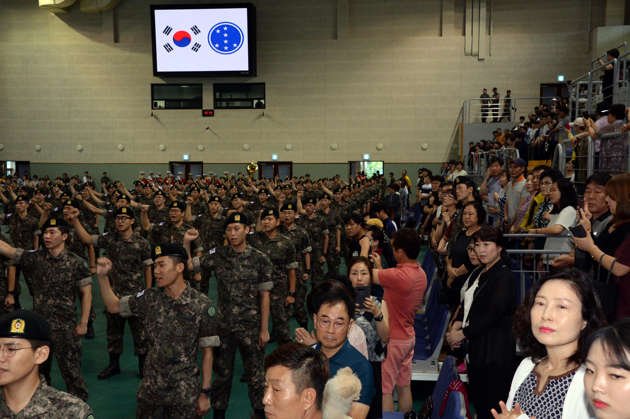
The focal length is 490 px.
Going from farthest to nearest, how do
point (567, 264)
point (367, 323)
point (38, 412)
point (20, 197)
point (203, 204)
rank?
1. point (203, 204)
2. point (20, 197)
3. point (567, 264)
4. point (367, 323)
5. point (38, 412)

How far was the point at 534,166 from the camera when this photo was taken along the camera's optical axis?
11.6 meters

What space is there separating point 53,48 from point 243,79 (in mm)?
9613

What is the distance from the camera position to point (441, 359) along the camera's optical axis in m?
5.20

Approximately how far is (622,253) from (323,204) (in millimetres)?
7927

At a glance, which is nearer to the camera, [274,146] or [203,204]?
[203,204]

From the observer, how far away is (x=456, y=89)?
22672mm

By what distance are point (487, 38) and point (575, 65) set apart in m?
4.01

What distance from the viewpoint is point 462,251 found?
4.92 meters

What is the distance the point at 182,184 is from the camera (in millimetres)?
17562

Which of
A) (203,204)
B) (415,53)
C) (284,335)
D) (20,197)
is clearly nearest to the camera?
(284,335)

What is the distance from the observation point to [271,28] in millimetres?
23438

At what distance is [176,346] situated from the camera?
352 cm

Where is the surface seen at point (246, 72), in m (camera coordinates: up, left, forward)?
(6.28, 3.15, 22.39)

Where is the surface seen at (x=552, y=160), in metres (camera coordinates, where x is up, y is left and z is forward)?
(0.96, -4.69, 9.70)

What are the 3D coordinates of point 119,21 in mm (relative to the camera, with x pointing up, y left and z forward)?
(9216, 9572, 23969)

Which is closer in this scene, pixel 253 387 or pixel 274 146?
pixel 253 387

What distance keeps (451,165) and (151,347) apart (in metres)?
15.7

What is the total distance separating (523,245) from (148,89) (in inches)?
857

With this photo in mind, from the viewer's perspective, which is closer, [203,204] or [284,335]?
[284,335]

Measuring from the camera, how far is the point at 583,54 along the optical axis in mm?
21625

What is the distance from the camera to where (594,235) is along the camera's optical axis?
3.97 meters

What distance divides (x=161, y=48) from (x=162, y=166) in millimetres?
5536
